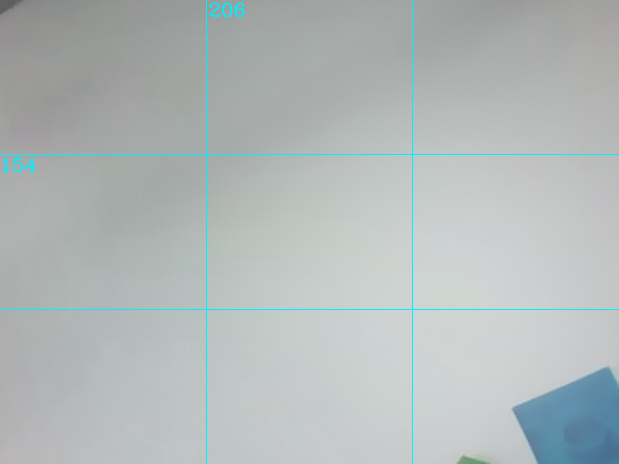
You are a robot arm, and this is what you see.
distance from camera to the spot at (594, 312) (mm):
363
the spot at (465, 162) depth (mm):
434
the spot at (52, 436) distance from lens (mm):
432
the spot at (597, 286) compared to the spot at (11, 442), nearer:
spot at (597, 286)
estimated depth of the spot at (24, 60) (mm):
647
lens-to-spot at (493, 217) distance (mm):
409
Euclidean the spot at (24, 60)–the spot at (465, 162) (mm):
320
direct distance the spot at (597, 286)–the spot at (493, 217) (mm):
53
